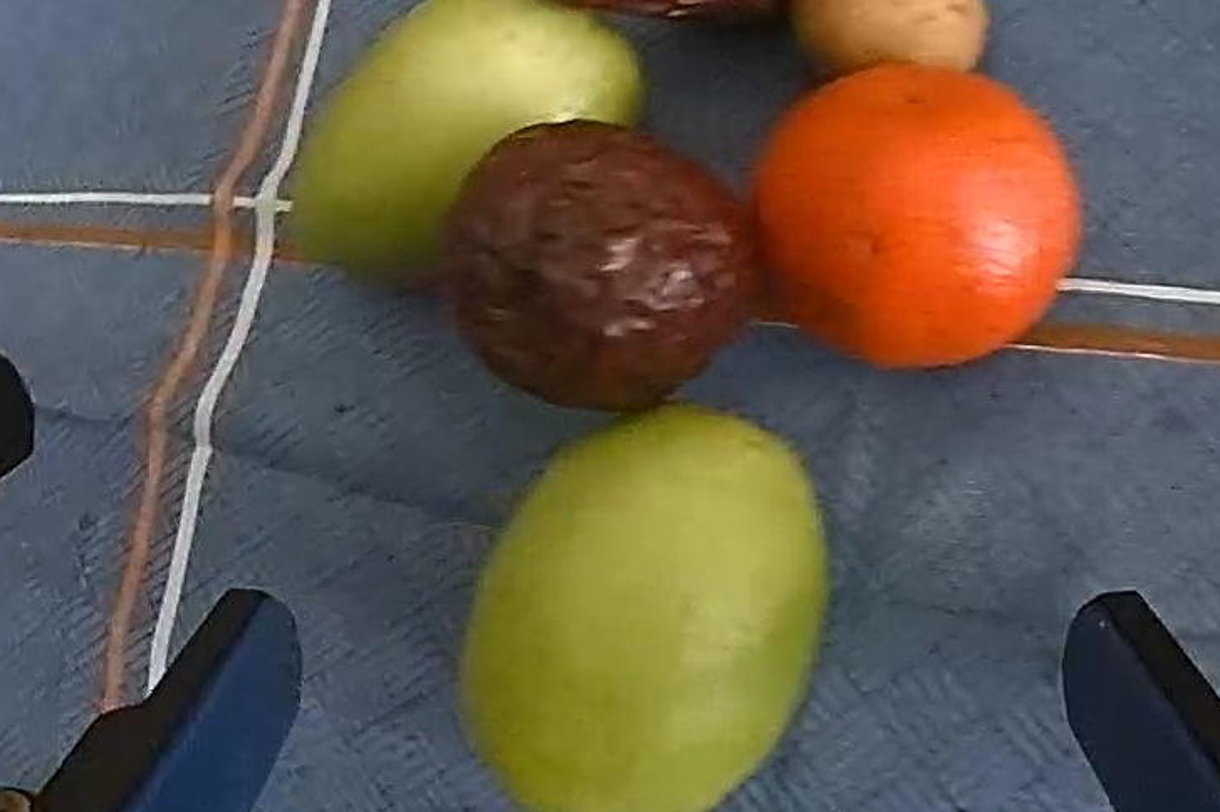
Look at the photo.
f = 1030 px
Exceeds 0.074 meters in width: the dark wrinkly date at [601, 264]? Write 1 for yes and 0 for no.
0
